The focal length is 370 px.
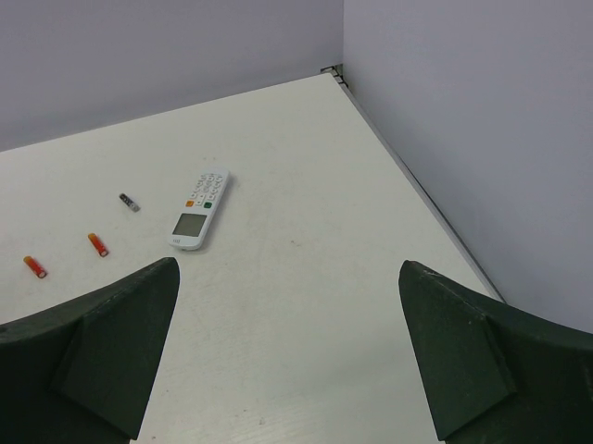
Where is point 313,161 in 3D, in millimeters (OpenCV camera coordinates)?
(29, -91, 558)

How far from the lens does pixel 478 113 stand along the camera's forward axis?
389 mm

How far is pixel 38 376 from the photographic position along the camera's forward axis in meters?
0.07

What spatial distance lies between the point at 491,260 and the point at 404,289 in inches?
13.65

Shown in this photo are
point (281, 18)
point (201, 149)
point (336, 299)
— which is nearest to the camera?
point (336, 299)

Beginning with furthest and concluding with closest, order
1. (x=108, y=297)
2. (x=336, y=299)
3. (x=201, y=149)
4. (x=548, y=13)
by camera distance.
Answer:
1. (x=201, y=149)
2. (x=336, y=299)
3. (x=548, y=13)
4. (x=108, y=297)

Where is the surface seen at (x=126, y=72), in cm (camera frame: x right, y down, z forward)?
(-30.3, -26.8, 65.3)

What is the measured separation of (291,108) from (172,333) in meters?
0.43

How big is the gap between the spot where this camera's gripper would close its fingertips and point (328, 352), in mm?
256

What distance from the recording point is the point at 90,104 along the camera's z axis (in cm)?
67.9

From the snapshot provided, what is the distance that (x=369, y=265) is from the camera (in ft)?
1.43

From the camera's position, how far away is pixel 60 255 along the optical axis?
1.579ft

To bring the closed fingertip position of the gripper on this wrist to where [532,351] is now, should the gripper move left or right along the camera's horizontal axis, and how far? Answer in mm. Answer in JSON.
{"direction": "right", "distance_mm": 47}

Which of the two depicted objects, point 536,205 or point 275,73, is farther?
point 275,73

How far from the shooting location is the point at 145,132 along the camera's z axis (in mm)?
639

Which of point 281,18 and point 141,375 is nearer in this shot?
point 141,375

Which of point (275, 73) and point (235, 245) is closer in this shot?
point (235, 245)

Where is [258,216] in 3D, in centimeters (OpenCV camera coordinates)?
(-4.8, -0.5, 49.6)

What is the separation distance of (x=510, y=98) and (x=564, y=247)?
14.6cm

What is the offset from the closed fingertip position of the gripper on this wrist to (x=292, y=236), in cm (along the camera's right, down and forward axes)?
(0.0, 0.1, 32.2)

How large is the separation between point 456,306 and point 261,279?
0.35 meters

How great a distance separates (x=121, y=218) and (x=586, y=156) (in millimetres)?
529

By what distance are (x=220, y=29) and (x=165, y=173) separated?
0.934 ft

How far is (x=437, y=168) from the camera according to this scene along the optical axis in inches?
19.50

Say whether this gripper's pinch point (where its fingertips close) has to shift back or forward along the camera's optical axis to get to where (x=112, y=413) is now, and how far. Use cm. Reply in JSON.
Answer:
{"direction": "back", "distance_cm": 5.4}

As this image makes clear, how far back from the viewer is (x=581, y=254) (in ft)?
1.02

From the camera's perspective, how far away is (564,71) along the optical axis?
0.927 ft
